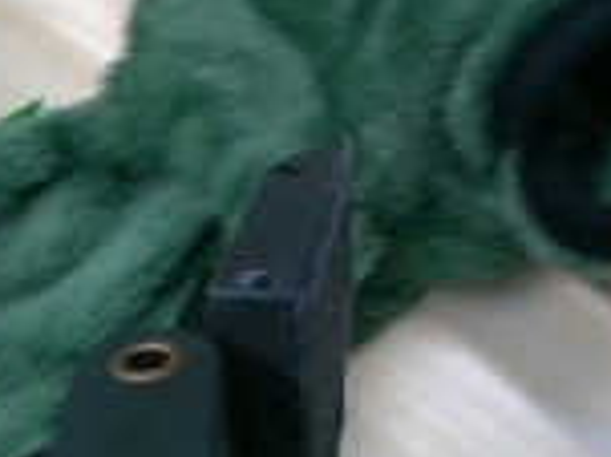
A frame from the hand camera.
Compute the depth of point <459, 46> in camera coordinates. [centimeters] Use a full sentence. From the lens, point <459, 46> is about 15.4cm away.
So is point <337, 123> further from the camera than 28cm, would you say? No.
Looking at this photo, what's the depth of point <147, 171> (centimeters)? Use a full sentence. Point <147, 171> has a depth from the camera of 17.6cm.
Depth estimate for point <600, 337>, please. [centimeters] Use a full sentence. Point <600, 337> appears at a camera distance of 17.6cm.
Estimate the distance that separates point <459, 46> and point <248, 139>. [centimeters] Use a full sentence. The direct distance between point <459, 46> and point <248, 139> works out to 4.2cm.
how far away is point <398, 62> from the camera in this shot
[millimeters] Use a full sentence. From where the picture was taken, point <398, 62> is about 160mm away.
